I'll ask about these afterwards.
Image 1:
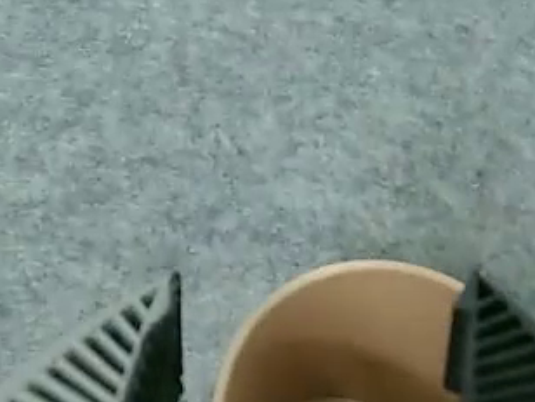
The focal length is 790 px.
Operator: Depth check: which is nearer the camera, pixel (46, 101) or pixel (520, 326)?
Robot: pixel (520, 326)
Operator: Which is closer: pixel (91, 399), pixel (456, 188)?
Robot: pixel (91, 399)
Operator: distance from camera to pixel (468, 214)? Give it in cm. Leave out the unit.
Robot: 25.8
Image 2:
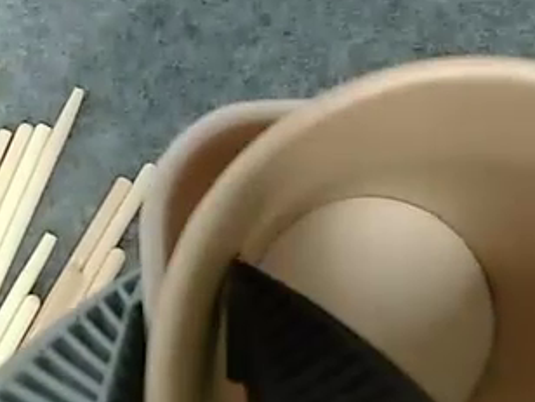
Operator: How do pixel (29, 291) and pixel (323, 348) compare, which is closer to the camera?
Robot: pixel (323, 348)
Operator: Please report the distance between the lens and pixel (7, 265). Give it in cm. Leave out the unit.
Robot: 21.6
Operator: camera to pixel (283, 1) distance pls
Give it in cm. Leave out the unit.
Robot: 21.9
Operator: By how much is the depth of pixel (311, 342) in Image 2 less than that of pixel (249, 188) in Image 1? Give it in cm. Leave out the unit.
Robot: 14.2
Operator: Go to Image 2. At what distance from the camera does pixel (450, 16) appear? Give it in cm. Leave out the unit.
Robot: 22.5
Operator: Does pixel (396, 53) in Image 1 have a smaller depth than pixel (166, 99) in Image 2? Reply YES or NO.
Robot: NO
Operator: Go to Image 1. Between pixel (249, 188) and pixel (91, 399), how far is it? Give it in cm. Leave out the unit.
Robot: 15.8
